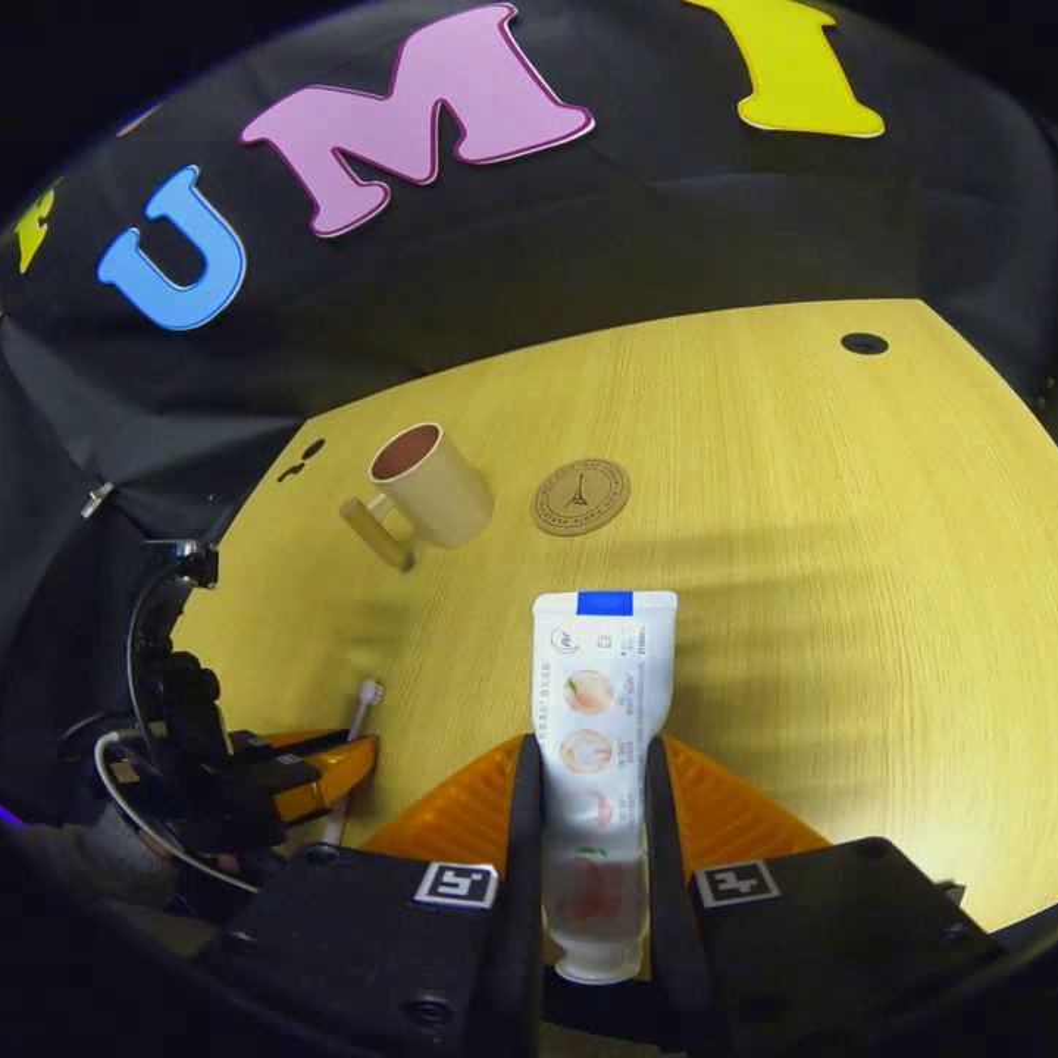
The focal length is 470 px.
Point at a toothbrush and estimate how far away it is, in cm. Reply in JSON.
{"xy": [353, 722], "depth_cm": 33.1}
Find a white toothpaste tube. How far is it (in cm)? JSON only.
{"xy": [594, 706], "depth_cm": 12.4}
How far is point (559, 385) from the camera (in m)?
0.553
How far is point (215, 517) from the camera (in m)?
0.913
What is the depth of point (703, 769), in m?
0.113
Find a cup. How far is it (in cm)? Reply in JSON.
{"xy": [429, 485], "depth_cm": 37.8}
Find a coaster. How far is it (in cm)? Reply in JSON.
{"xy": [582, 494], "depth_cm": 40.9}
